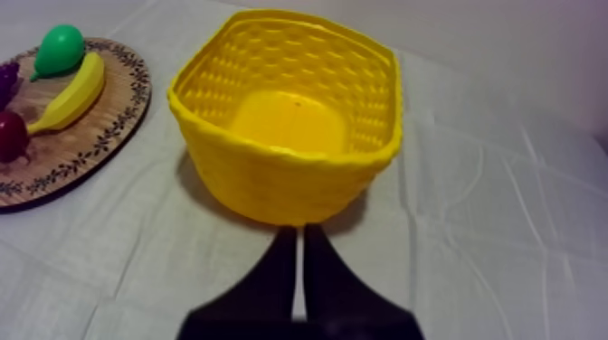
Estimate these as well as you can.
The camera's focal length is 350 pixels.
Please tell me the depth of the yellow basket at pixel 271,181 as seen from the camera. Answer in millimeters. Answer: 238 millimeters.
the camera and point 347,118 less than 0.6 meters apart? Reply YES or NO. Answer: YES.
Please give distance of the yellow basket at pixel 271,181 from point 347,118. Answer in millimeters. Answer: 197 millimeters.
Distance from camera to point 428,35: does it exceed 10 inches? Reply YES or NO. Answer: YES.
